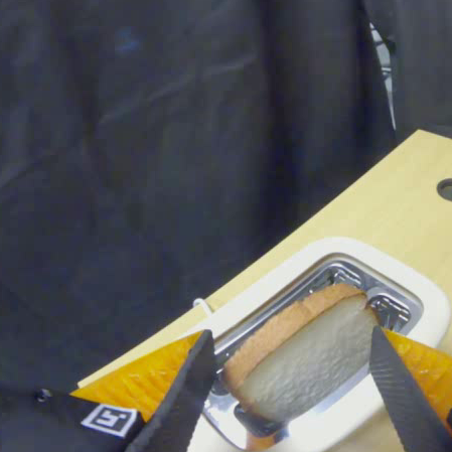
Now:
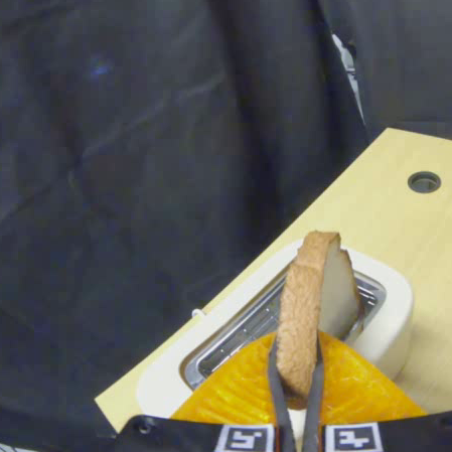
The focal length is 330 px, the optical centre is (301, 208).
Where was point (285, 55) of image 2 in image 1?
[323, 43]
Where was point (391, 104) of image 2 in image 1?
[424, 105]
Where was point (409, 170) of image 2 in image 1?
[439, 175]
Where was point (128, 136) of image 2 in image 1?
[148, 110]
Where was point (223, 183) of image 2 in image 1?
[242, 169]
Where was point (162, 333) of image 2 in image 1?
[161, 319]
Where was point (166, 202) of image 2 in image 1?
[180, 183]
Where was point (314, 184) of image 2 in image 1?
[335, 180]
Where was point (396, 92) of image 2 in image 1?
[431, 93]
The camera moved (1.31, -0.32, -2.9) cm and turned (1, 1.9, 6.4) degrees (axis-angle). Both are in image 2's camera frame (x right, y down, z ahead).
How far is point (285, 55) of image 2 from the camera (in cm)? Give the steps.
Match in image 1: (323, 43)
Lens distortion: too large to triangulate
Depth ≈ 55.5 cm
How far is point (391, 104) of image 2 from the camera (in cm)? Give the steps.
Match in image 1: (424, 105)
Lens distortion: too large to triangulate
Depth ≈ 65.1 cm
